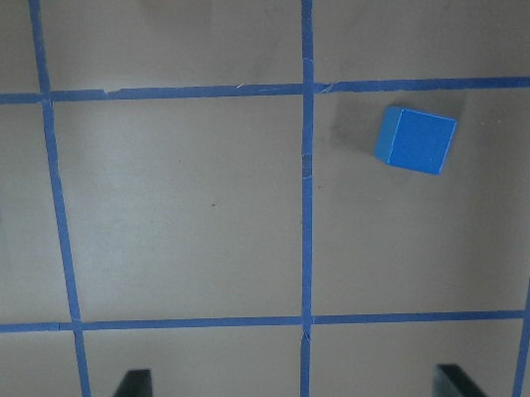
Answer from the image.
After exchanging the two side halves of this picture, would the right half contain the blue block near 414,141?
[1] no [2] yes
1
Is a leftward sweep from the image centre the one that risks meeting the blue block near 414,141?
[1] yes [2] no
2
